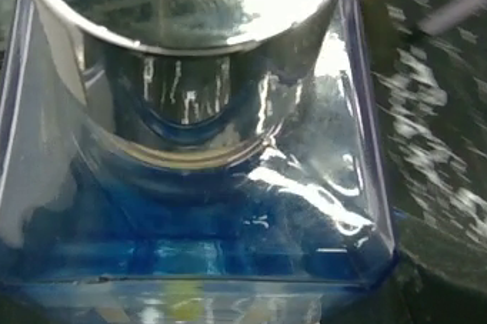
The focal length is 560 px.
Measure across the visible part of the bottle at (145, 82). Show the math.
True size ≈ 5.4 cm
Edge pixels: (4, 62), (372, 115)
Size in pixels = sqrt((372 - 4)^2 + (115 - 62)^2) = 372 px
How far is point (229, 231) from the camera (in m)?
0.071
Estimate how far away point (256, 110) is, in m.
0.064
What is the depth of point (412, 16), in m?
0.609
